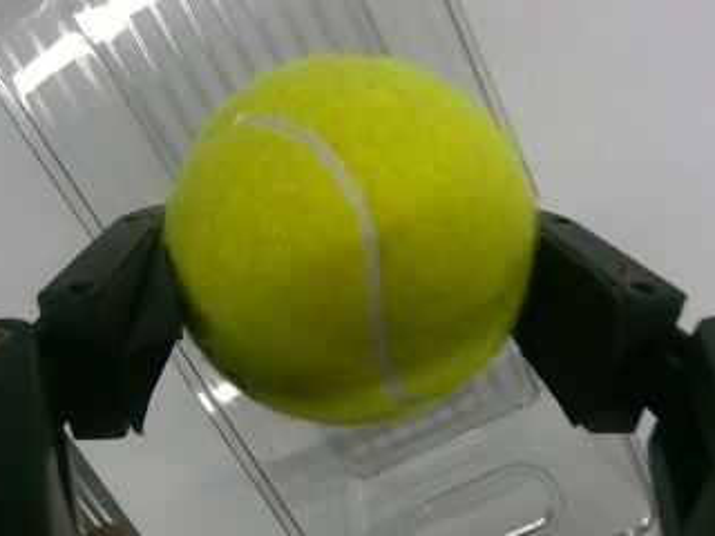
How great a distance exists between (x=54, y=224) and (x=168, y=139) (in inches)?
2.29

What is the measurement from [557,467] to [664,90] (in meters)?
0.167

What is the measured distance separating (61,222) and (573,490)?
258mm

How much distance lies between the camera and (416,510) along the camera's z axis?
9.17 inches

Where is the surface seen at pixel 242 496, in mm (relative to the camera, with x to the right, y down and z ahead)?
(-54, 107, 222)

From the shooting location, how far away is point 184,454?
0.700ft

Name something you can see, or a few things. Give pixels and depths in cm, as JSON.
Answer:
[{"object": "yellow tennis ball", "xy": [351, 240], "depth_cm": 6.0}]

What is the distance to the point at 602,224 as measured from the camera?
0.203 metres

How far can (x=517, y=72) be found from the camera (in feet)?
0.602

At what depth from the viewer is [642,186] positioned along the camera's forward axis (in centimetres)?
20.0

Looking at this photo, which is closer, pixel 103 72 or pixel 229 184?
pixel 229 184

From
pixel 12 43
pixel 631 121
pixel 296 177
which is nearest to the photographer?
pixel 296 177

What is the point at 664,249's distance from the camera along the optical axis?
208mm

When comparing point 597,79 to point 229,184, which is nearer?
point 229,184

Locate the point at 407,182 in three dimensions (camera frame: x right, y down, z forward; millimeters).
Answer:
(6, -11, 61)

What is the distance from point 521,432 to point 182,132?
19.4 centimetres

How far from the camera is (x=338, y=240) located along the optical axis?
60 millimetres

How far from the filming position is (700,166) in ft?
0.656
